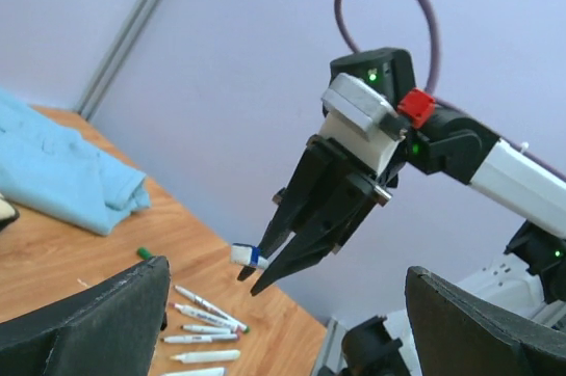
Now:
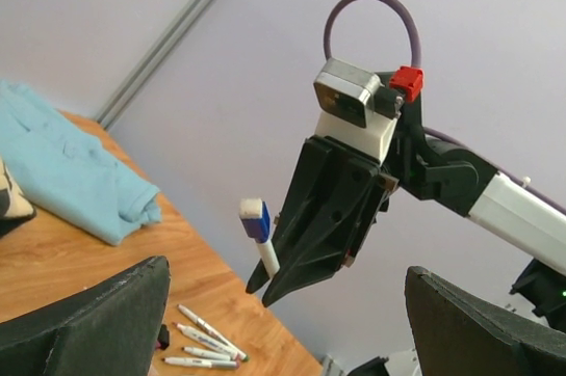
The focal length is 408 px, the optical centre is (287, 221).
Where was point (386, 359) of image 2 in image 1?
[384, 318]
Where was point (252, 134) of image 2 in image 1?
[232, 107]
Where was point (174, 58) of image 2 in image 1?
[145, 38]
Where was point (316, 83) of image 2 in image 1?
moved
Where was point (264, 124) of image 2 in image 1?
[244, 95]
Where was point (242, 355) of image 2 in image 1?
[243, 327]
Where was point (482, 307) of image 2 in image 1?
on the gripper
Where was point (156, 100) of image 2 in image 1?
[133, 83]
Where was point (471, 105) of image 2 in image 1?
[451, 51]
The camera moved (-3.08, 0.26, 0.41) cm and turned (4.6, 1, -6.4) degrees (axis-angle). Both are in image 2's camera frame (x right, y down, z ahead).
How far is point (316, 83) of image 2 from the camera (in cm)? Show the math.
Same point in image 1: it moved, so can't triangulate
Estimated depth ≈ 28.1 cm
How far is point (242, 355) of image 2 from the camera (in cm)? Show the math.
Same point in image 1: (243, 327)
Lens distortion: small
With the camera's turn undone = (243, 327) rotated by (-4.6, -1, 6.4) degrees = (221, 357)
Disparity in x = 221 - 242 = -21 px
Pixels from centre = 221 - 287 = -66 px
Depth = (focal length · move right - pixels from centre · move ahead) / disparity = (408 · (-3.08) - (-66) · 0.41) / (-21) = (-1256.64 - (-27.06)) / (-21) = -1229.58 / (-21) = 58.6 cm
